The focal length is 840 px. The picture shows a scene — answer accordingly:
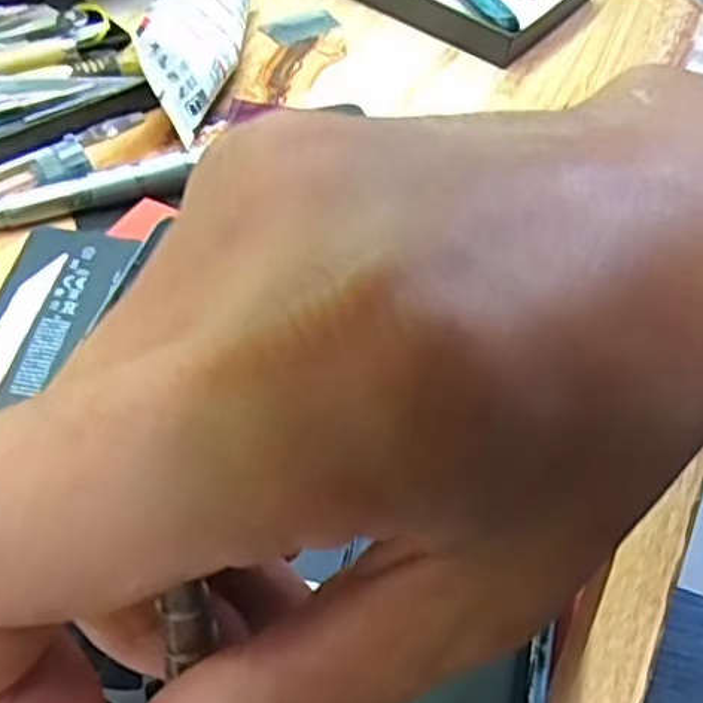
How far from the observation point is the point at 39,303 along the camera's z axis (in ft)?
0.905

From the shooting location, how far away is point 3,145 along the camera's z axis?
33.2cm

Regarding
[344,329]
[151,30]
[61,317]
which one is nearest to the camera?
[344,329]

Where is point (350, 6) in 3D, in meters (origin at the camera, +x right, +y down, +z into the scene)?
(0.000, -0.179, 0.457)

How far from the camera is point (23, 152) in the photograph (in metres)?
0.332

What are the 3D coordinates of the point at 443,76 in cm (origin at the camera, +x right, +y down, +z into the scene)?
(4.9, -14.4, 45.9)

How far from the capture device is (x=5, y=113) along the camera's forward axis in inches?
13.19

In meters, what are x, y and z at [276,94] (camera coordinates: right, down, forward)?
(-0.033, -0.113, 0.387)

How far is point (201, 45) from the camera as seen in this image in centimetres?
36.1

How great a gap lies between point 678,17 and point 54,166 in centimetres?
35.0

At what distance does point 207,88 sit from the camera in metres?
0.362

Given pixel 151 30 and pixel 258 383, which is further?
pixel 151 30

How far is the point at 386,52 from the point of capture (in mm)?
467

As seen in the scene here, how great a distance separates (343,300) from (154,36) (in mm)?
299

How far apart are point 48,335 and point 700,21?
0.396m

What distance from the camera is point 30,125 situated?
13.31 inches

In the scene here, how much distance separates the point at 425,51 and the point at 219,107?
0.128 metres

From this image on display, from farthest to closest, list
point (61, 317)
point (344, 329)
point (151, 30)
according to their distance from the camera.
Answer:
1. point (151, 30)
2. point (61, 317)
3. point (344, 329)

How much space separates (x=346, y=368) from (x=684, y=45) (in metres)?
0.462

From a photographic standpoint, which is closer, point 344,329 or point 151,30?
point 344,329

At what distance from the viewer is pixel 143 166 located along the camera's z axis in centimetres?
32.4

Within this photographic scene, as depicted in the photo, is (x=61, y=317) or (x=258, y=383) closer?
(x=258, y=383)
